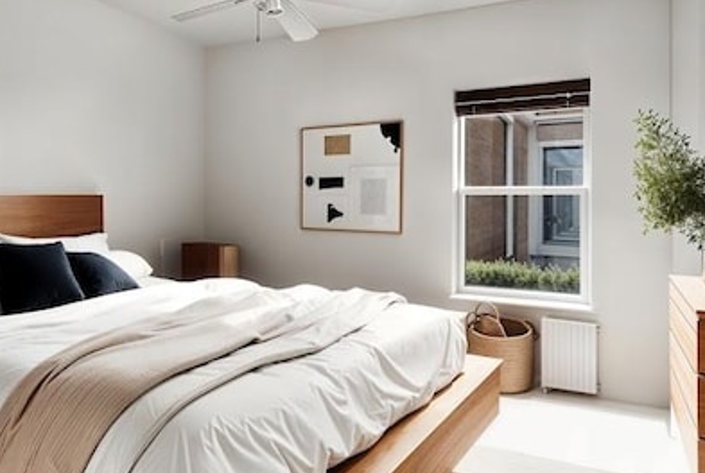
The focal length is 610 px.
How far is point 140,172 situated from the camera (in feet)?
15.2

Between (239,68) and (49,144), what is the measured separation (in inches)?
75.9

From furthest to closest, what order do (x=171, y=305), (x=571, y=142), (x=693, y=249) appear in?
(x=571, y=142) > (x=693, y=249) > (x=171, y=305)

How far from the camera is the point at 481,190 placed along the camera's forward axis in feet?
15.0

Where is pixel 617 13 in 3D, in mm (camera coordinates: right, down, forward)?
(1670, -1424, 4008)

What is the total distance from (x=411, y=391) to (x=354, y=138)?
8.87ft

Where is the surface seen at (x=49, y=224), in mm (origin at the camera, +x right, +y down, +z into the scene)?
(-1930, -75, 3733)

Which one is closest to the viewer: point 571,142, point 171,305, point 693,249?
point 171,305

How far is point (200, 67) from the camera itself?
17.4ft

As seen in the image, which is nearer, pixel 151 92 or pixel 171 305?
pixel 171 305

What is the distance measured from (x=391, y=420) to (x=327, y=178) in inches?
112

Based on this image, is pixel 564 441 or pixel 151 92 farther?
pixel 151 92

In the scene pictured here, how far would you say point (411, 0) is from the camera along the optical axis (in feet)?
13.9

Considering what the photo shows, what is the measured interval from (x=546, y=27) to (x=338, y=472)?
10.9 ft

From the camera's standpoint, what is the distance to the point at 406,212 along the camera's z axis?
4.69 metres

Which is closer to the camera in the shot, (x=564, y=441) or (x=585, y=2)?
(x=564, y=441)

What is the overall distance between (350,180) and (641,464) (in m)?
2.69

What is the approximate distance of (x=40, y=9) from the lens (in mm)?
3677

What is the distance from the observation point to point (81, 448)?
159 cm

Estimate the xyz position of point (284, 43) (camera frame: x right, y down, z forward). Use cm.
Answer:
(-58, -162, 505)

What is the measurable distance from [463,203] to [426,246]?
42cm

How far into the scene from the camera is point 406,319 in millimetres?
2902

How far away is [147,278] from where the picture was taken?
154 inches
